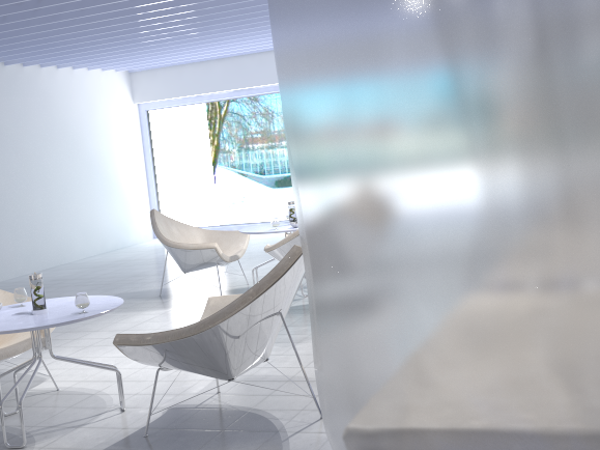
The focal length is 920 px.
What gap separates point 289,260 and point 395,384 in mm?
1580

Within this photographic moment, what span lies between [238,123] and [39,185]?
4.34 m

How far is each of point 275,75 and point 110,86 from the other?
7.63 ft

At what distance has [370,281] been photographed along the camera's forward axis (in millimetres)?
2368

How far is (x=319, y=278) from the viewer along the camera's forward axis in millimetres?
2413

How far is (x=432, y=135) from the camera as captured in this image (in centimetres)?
226

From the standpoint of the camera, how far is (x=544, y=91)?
2149mm

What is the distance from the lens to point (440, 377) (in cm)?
232

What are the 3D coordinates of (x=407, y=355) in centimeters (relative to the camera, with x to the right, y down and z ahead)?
(27, 33, 234)

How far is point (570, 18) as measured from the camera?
82.5 inches

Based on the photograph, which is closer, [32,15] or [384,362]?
[384,362]

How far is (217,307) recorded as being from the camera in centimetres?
457

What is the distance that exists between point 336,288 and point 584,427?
26.8 inches

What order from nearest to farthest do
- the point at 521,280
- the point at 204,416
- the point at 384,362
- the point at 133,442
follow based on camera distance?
the point at 521,280, the point at 384,362, the point at 133,442, the point at 204,416

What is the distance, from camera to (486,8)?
7.17ft

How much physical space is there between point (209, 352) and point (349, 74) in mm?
1838

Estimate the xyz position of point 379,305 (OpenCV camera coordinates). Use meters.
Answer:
(0.20, 0.20, 2.37)

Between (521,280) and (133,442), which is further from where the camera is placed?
(133,442)

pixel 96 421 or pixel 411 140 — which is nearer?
pixel 411 140

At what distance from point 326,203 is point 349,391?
0.48m

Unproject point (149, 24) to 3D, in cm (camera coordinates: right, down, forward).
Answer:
(-143, -191, 865)

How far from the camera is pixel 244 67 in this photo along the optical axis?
12.5 meters

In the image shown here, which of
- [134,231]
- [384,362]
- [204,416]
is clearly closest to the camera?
[384,362]
